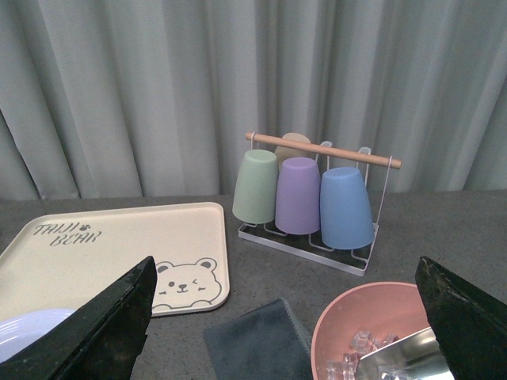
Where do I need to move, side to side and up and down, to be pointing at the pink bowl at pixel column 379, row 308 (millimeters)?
right 137, down 229
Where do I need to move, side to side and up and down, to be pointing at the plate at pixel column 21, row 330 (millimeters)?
left 294, down 269
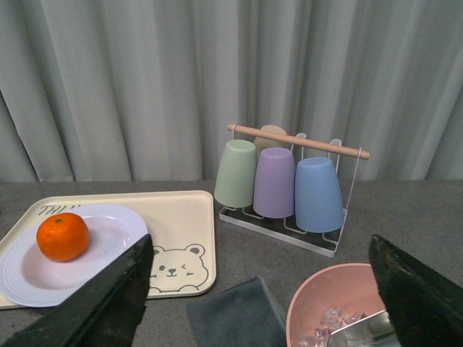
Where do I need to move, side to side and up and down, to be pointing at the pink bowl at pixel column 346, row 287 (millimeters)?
right 137, down 235
